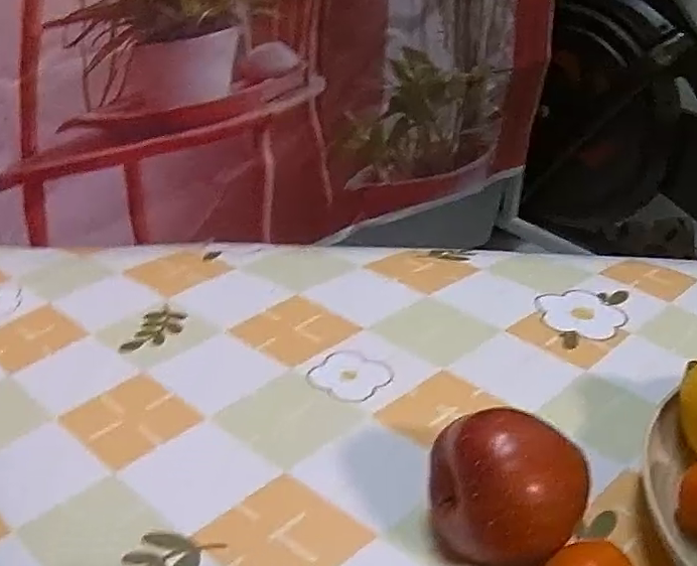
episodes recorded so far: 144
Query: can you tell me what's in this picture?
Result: a red apple and an orange fruit sit beside a bowl of fruit on a checked, flower-print tablecloth, with a red printed picture of potted plants behind.
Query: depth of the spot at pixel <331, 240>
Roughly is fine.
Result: 115 cm.
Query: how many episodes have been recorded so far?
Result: 144 episodes have been recorded so far.
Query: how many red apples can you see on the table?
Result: just one
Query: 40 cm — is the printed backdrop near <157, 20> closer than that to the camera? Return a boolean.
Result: False
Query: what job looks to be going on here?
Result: it looks like fruit is being moved into or out of a bowl.
